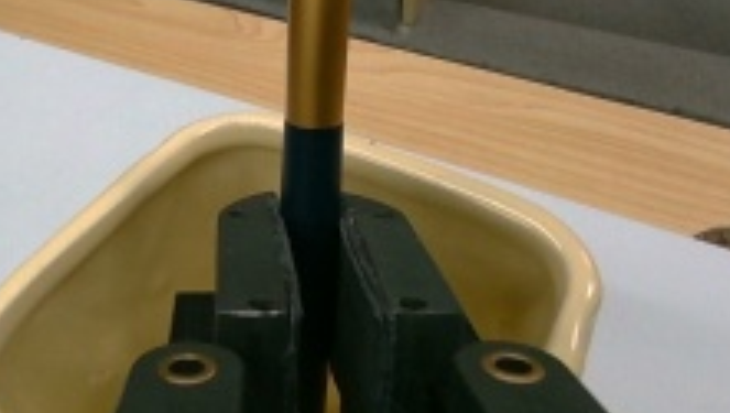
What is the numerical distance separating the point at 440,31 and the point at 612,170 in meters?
1.24

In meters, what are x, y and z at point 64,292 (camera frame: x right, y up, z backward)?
(-0.051, -0.015, -0.115)

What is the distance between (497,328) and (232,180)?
0.189 ft

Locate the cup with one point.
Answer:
[90,295]

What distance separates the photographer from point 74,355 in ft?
0.40

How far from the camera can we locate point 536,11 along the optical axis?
1.57 m

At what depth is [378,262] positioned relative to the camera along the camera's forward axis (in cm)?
8.7

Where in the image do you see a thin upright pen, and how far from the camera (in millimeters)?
(315, 14), 85 millimeters

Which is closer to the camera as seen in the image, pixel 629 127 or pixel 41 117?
pixel 41 117

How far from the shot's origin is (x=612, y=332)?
0.790ft

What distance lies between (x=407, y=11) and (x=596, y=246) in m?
1.28

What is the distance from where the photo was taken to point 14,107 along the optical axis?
31.4 cm

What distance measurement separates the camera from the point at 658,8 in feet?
5.19

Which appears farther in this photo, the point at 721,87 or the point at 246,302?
the point at 721,87

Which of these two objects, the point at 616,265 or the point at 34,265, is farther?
the point at 616,265

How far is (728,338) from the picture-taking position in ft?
0.79

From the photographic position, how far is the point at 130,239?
0.13 metres

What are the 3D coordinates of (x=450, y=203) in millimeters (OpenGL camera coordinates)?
(14, 1, -128)

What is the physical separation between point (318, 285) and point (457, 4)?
1.57 meters
